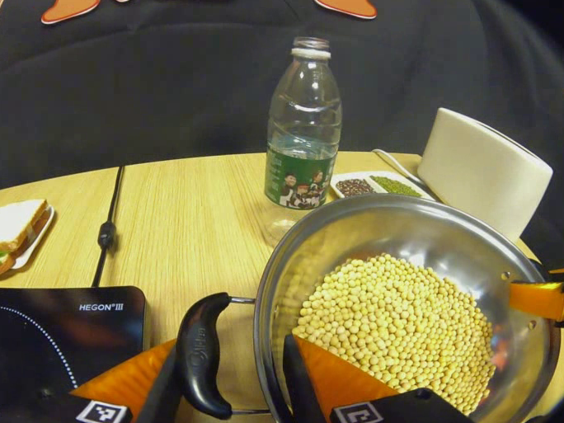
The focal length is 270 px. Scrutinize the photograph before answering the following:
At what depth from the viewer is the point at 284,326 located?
0.541ft

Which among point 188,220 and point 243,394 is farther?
point 188,220

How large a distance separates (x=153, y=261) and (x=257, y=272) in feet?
0.334

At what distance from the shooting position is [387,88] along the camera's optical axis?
46.2 centimetres

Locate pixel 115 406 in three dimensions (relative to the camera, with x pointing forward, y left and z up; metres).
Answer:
(0.052, 0.053, -0.077)

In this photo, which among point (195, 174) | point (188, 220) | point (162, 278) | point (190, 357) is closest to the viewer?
point (190, 357)

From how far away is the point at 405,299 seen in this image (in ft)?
0.679

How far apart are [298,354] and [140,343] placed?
8.9cm

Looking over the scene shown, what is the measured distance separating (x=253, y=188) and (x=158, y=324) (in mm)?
237

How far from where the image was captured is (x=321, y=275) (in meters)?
0.214

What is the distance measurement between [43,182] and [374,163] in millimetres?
647

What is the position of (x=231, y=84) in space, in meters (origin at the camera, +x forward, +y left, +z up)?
(0.420, 0.080, 0.262)

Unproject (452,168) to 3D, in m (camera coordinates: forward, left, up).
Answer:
(0.348, -0.272, 0.079)

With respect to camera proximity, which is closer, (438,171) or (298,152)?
(298,152)

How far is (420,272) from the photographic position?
0.767ft

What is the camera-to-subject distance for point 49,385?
0.227 feet

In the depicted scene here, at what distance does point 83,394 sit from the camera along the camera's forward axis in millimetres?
56

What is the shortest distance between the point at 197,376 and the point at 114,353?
0.058 metres

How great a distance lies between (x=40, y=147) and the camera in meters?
0.347

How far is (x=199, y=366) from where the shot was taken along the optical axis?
97 millimetres

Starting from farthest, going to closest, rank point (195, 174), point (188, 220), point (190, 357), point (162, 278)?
point (195, 174) → point (188, 220) → point (162, 278) → point (190, 357)

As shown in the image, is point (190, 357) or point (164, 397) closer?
point (164, 397)

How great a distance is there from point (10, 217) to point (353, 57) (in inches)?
25.03
